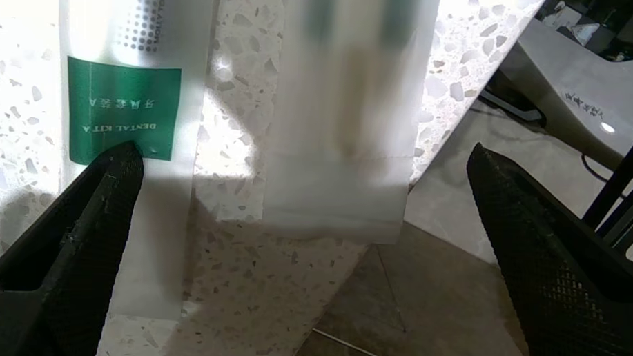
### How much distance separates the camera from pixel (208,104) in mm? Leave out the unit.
121

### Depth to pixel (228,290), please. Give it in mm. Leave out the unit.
146

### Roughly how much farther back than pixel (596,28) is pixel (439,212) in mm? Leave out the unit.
377

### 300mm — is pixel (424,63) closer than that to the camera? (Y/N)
Y

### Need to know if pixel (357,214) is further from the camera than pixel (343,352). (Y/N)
N

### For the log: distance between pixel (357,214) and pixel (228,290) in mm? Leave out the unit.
50

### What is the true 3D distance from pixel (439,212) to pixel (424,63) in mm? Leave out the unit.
1088

